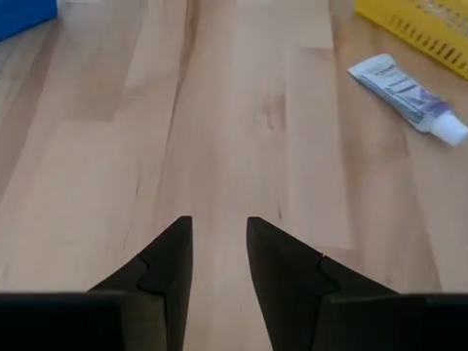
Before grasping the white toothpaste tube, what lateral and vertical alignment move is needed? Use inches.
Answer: right: 6.3 and up: 1.2
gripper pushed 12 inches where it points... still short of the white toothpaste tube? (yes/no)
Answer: no
